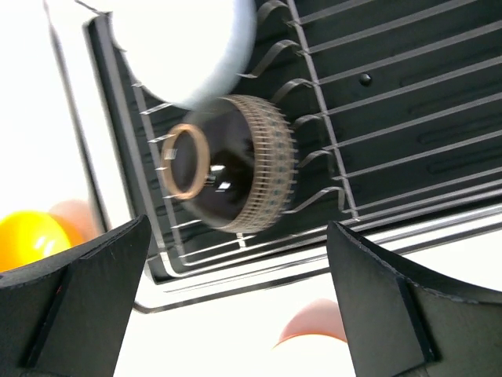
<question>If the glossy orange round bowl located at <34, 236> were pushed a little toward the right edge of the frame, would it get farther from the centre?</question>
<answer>no</answer>
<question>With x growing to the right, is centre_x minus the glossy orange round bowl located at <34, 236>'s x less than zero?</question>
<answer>no</answer>
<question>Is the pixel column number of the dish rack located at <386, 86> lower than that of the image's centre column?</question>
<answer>no</answer>
